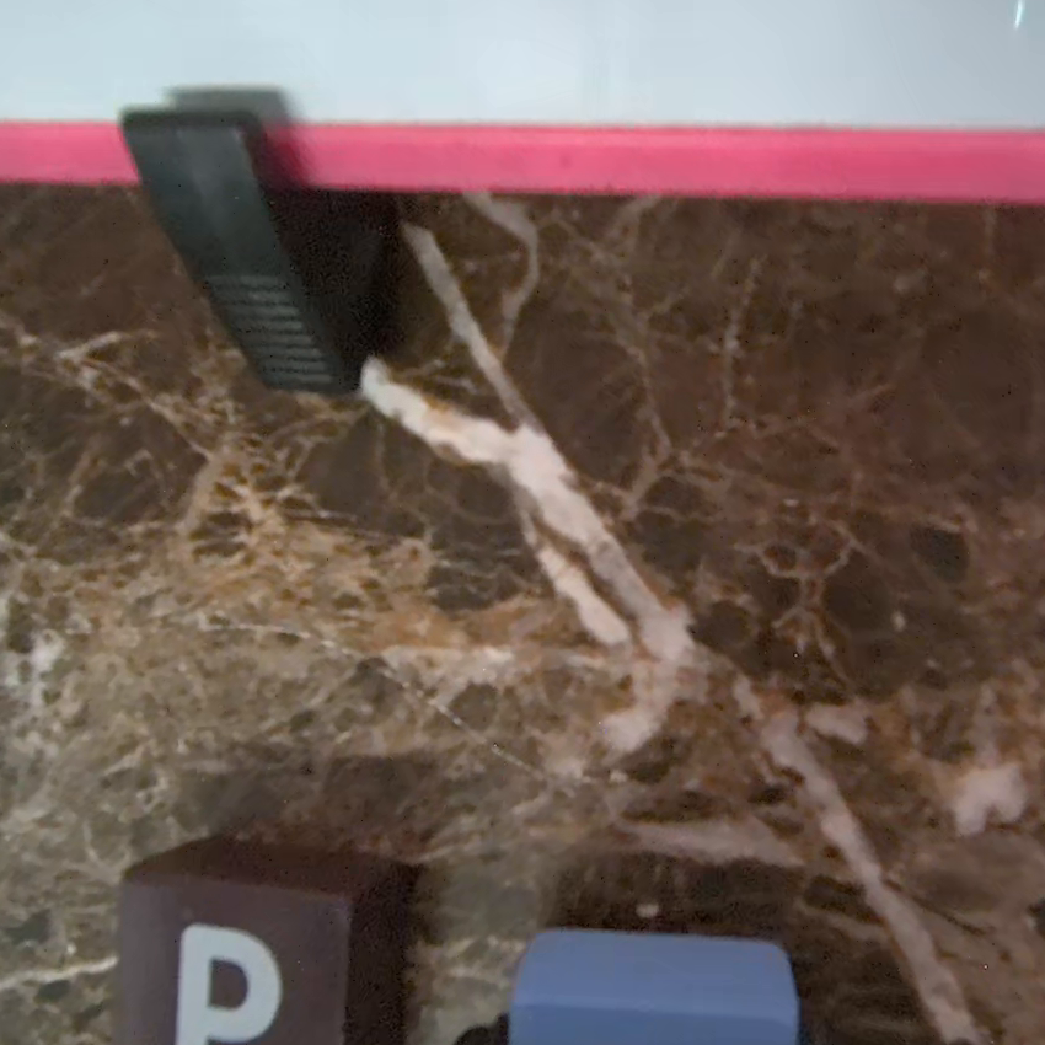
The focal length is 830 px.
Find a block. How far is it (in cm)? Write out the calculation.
Pixel: (264, 934)
Edge pixels: (117, 983), (405, 1010)
Size in pixels = sqrt((405 - 117)^2 + (1010 - 983)^2) = 289 px
Actual size ≈ 3.3 cm
Depth = focal length * actual size / size in pixels = 830 * 3.3 / 289 = 9.5 cm
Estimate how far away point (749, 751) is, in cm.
10.1
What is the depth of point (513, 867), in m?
0.106
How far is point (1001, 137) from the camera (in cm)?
7.3
